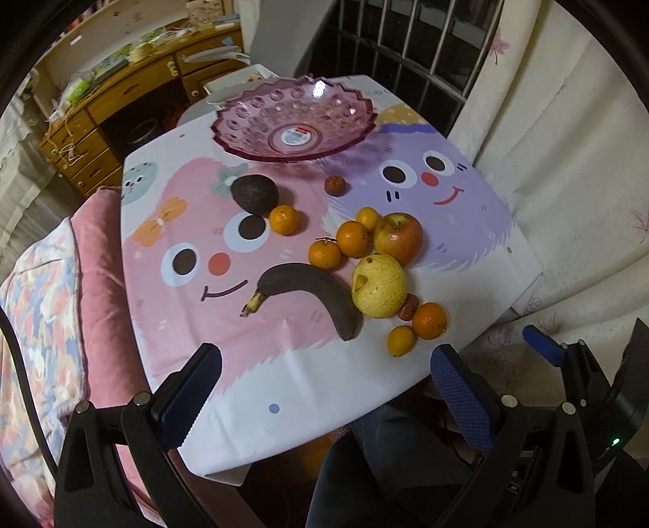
Prompt: If I'm looking through this camera, how far away is the mandarin at [284, 219] in mm? Just the number.
Response: 310

Prompt: How far is pixel [148, 195] from me, looking through this camera in mm? Just the number.
Response: 363

Prompt: What's the length of the vector from pixel [160, 304] to the mandarin at [284, 219] in mm? Just the number.
Response: 213

Prompt: Checking: how far is pixel [417, 248] from pixel [148, 195] in mm? Just the number.
Response: 461

Prompt: How far is pixel [473, 249] from pixel [299, 325] in mm? Just the number.
Response: 287

Prompt: What depth does the camera see pixel [160, 304] at in mm? Just the number.
Response: 299

Prompt: Need the farther of pixel [417, 248] and pixel [473, 249] from the camera.
Response: pixel [473, 249]

